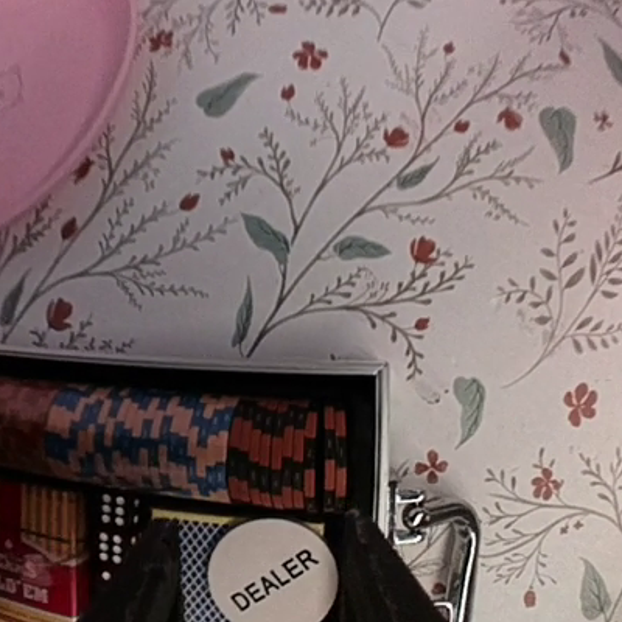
**Question:** Which object has the smaller distance to the gripper's fingertips, the white DEALER button at (x=268, y=573) or the red card deck at (x=17, y=568)?
**Answer:** the white DEALER button

**Question:** Moving the case at (x=381, y=420) horizontally to reach the red card deck at (x=17, y=568): right or left?
**Answer:** left

**Question:** To get the case at (x=381, y=420) onto the white DEALER button at (x=268, y=573), is the required image direction down or up?
**Answer:** down

